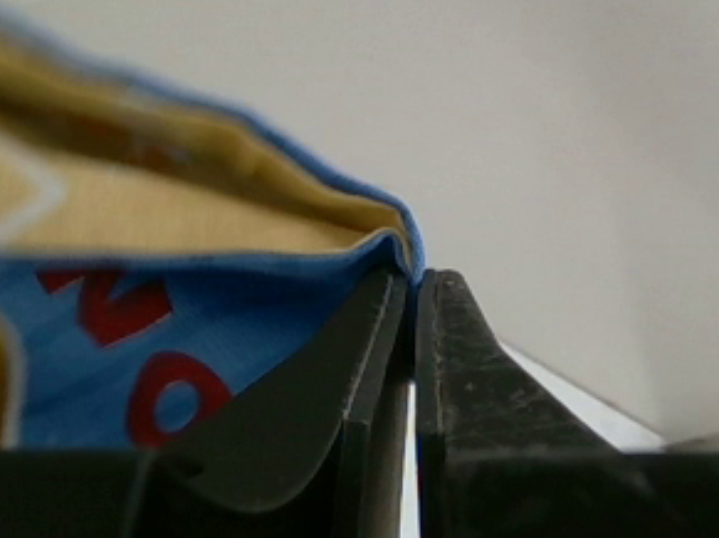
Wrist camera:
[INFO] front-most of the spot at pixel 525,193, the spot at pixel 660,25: spot at pixel 660,25
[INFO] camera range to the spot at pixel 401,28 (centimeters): 46.7
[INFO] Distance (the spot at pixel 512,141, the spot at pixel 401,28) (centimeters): 11.1
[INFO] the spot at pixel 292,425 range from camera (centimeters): 8.7
